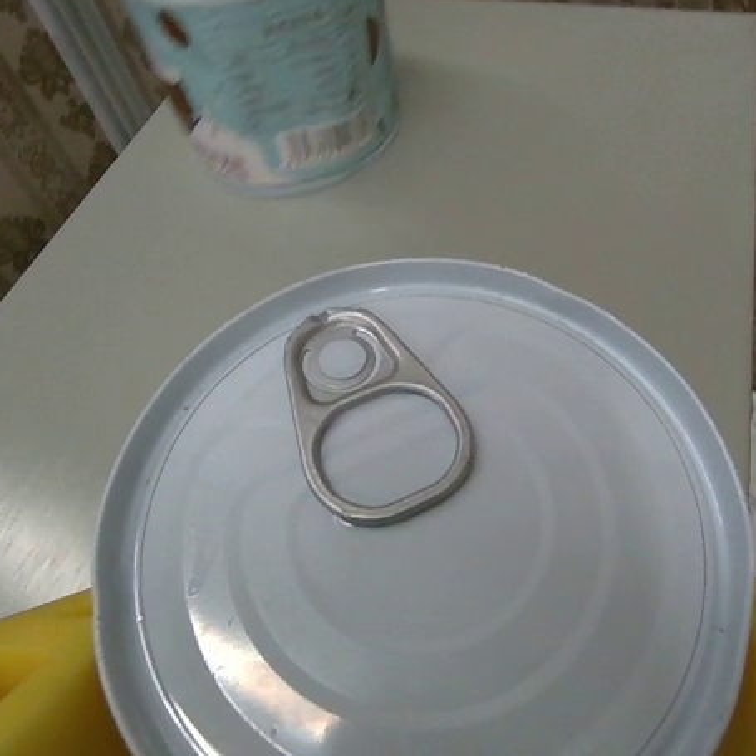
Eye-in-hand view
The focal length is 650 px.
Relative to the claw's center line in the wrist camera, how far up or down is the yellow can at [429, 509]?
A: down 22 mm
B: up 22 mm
B: up 22 mm
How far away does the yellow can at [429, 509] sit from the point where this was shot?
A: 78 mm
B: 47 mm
A: 78 mm
